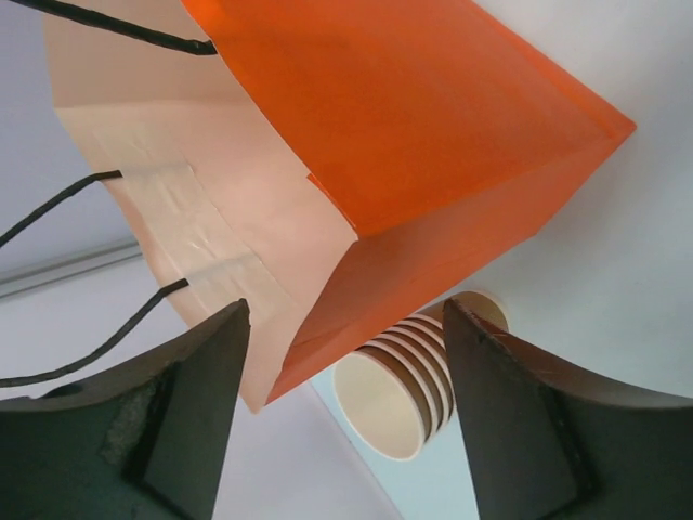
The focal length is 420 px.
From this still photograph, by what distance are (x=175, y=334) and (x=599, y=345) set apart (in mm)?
584

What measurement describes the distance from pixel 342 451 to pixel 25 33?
64.4 centimetres

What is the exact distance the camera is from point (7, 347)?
0.564m

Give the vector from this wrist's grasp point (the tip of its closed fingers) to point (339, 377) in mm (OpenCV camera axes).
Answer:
(-7, 74, 190)

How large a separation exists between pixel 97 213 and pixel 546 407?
2.194 ft

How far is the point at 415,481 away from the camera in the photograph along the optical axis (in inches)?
22.02

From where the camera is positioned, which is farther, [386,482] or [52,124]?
[386,482]

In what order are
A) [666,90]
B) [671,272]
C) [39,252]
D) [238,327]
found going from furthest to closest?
[39,252] > [671,272] > [666,90] > [238,327]

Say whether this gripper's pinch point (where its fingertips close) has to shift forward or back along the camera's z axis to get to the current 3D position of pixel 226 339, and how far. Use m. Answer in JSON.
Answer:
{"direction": "back", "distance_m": 0.028}

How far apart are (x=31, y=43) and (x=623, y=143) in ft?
1.648

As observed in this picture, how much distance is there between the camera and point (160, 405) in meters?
0.079

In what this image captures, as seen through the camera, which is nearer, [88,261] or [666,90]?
[666,90]

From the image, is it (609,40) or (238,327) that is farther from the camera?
(609,40)

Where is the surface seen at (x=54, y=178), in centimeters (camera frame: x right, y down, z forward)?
(-36.0, -10.4, 51.0)

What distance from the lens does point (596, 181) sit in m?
0.298

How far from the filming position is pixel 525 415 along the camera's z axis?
3.16 inches

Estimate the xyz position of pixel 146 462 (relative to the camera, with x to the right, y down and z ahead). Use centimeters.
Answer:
(-3.6, 3.5, 7.4)

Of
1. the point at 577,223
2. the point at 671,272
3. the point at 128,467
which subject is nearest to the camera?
the point at 128,467

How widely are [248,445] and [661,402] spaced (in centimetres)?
63.7

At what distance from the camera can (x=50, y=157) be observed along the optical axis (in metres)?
0.486

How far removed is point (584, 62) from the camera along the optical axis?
0.281 metres

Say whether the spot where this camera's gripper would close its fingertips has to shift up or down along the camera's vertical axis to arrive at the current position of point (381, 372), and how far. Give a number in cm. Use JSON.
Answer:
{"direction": "down", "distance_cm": 7.5}

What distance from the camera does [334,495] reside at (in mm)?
626

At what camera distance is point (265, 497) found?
58.8 centimetres

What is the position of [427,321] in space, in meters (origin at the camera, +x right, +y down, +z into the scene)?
(0.061, 0.046, 0.334)

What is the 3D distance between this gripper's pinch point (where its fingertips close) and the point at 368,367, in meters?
0.214

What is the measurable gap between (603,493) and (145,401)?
74 millimetres
